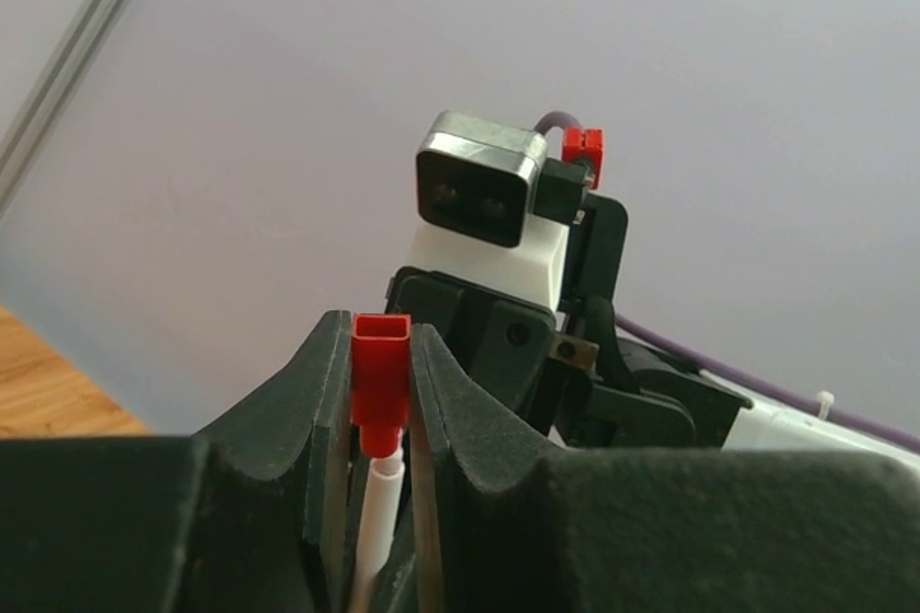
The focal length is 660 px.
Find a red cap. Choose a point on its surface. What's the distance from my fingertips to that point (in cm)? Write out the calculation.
Where the fingertips would meet: pixel (380, 337), depth: about 14.9 cm
Red cap: pixel (379, 339), depth: about 12.5 cm
Forward = object depth - fingertip depth = 12.5 - 14.9 = -2.4 cm
Right of the fingertips: about 0.0 cm
Down from the fingertips: about -0.3 cm
Straight-line distance = sqrt(forward^2 + right^2 + down^2) = sqrt((-2.4)^2 + 0.0^2 + (-0.3)^2) = 2.4 cm
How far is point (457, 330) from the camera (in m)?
0.227
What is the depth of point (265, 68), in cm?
72.7
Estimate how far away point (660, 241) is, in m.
0.650
